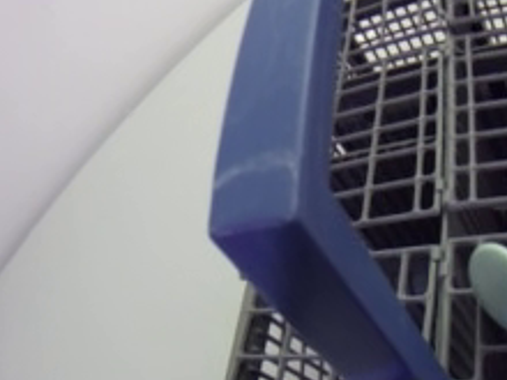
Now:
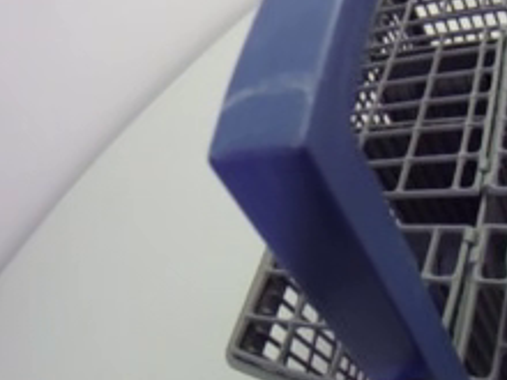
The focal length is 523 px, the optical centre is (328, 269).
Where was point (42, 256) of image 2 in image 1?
[44, 251]
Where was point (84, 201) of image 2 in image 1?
[83, 197]
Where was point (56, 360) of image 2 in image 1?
[61, 351]
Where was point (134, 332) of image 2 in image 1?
[134, 323]
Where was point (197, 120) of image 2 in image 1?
[189, 116]
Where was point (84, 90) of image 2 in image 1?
[79, 89]
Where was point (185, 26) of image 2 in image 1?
[176, 22]
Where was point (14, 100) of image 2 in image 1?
[12, 101]
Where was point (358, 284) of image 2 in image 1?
moved
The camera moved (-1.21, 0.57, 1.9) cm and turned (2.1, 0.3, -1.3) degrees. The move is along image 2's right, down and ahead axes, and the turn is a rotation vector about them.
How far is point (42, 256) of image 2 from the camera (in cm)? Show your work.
Same point in image 1: (44, 251)
Lens distortion: too large to triangulate
Depth by eye: about 52.7 cm
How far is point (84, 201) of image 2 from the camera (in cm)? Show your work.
Same point in image 1: (83, 197)
Lens distortion: too large to triangulate
Depth by eye: about 54.1 cm
